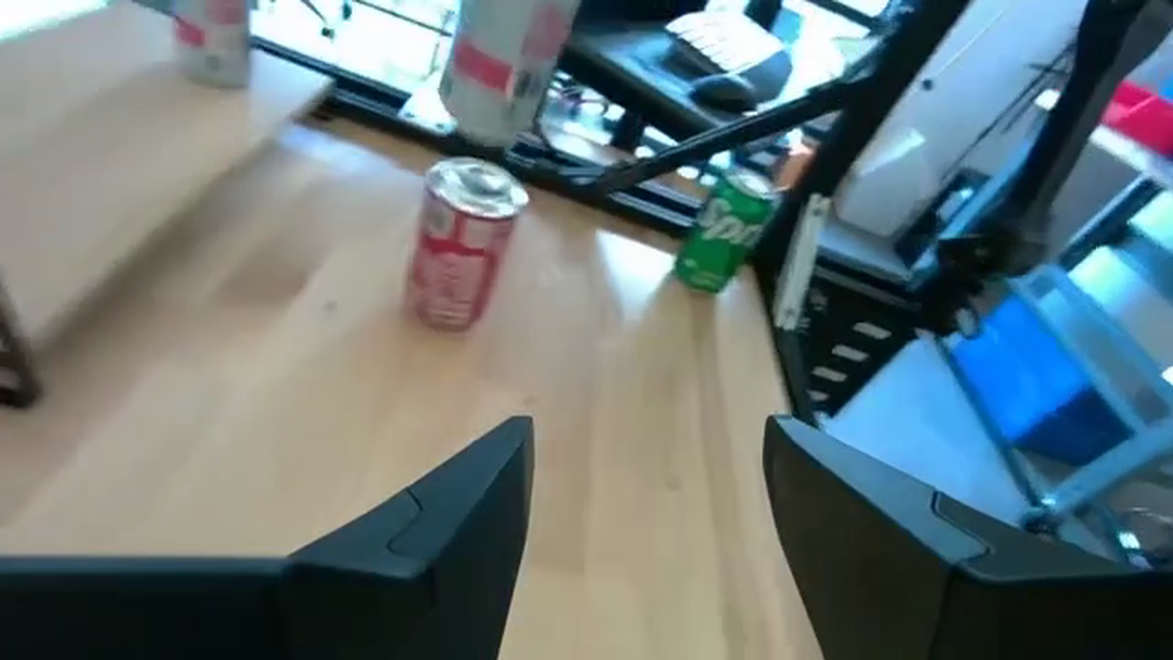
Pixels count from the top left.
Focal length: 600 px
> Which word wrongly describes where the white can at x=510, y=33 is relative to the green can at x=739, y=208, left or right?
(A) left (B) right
B
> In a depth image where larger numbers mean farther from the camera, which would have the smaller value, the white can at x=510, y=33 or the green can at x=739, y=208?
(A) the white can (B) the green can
A
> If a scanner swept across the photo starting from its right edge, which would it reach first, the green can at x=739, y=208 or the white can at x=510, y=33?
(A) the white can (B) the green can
B
